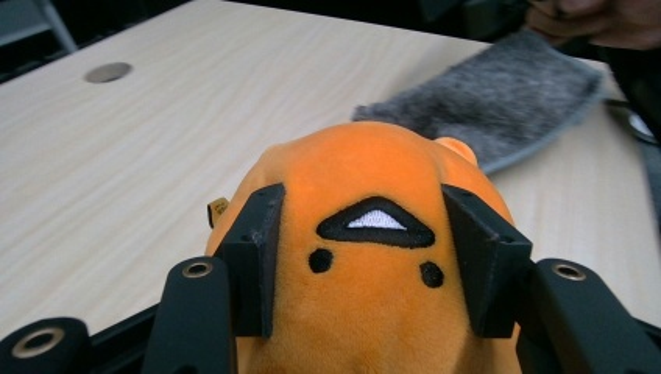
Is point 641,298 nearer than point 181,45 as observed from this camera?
Yes

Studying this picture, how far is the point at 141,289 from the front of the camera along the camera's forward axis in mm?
195

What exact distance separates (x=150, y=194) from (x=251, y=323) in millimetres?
212

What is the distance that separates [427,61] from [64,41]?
76.75 inches

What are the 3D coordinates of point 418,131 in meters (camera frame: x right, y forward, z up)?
(0.064, 0.247, 0.041)

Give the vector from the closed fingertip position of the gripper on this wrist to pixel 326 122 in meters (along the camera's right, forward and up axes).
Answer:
(-0.013, 0.191, 0.066)

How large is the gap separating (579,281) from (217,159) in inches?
10.00

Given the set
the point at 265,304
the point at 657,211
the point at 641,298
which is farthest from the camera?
the point at 657,211

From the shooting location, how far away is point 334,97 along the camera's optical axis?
0.332 meters

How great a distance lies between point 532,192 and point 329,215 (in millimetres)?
214

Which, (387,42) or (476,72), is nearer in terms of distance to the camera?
(476,72)

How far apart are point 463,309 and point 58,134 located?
1.189 ft

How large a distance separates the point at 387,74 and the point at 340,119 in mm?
97

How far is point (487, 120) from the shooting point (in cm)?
23.8

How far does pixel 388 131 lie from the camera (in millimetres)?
101

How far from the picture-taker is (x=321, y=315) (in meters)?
0.075

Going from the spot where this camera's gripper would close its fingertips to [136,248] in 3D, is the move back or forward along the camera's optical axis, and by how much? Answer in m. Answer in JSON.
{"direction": "forward", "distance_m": 0.102}

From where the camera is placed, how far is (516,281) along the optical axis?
0.068 metres

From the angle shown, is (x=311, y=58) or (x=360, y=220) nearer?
(x=360, y=220)

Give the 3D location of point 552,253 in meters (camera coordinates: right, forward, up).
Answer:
(0.136, 0.206, -0.040)

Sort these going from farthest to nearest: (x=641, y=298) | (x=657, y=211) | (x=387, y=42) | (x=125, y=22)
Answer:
(x=125, y=22) > (x=387, y=42) > (x=657, y=211) > (x=641, y=298)

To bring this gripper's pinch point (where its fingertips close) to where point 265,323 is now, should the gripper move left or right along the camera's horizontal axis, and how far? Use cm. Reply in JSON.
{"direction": "left", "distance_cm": 2.4}

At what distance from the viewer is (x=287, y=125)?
30.3 centimetres

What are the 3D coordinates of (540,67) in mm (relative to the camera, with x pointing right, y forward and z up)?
(149, 238, 85)

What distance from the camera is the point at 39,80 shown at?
37.4 cm

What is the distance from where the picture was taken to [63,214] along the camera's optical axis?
0.777ft

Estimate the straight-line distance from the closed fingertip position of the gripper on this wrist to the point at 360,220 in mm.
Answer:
31
